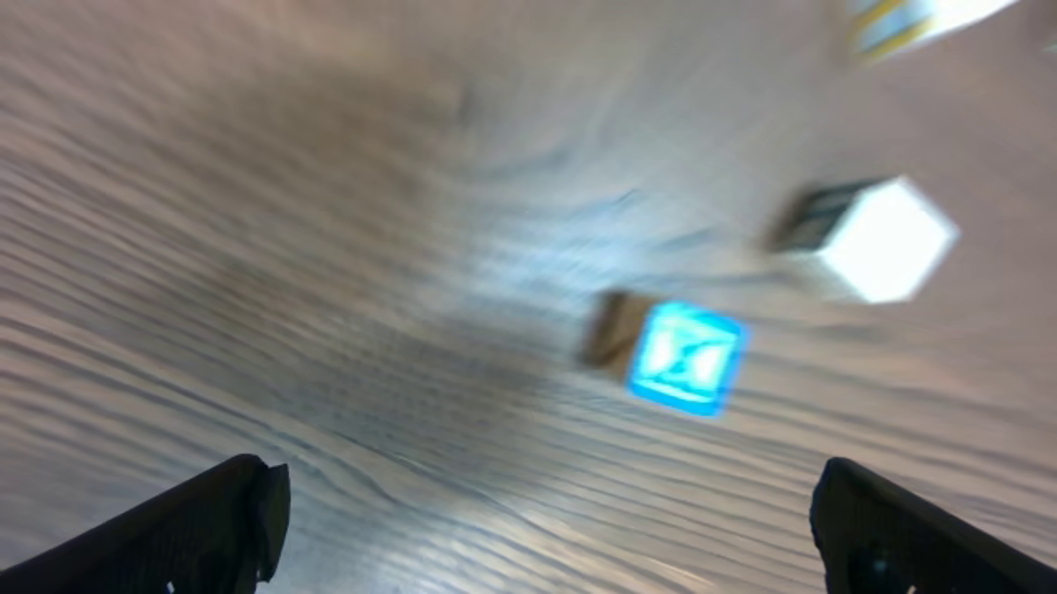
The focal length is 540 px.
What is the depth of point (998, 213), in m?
0.22
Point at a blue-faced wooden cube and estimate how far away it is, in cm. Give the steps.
Position in the image: (691, 340)
Endpoints: (670, 405), (703, 310)
Size in pixels = sqrt((703 - 670)^2 + (405 - 310)^2) = 101 px
Physical size ≈ 3.2 cm
Depth = focal length * physical size / size in pixels = 540 * 3.2 / 101 = 17.1 cm
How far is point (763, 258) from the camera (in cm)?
20.5
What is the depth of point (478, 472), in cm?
19.1
